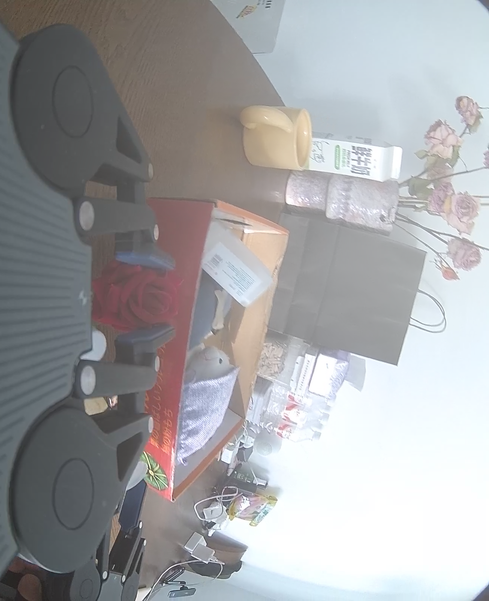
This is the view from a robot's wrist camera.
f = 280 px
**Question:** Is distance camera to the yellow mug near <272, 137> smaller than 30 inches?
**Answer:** yep

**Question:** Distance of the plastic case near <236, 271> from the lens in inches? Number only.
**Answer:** 10.3

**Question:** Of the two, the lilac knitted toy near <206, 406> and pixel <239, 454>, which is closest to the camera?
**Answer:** lilac knitted toy near <206, 406>

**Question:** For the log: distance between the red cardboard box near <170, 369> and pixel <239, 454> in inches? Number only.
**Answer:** 26.9

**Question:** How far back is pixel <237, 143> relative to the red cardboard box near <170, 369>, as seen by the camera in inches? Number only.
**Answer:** 4.4

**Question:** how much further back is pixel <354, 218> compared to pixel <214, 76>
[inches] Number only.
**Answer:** 11.1

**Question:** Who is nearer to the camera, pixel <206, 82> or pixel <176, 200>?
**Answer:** pixel <176, 200>

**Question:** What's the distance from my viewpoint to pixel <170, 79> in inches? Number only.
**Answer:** 7.7

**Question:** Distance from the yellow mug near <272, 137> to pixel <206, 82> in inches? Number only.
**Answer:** 4.7

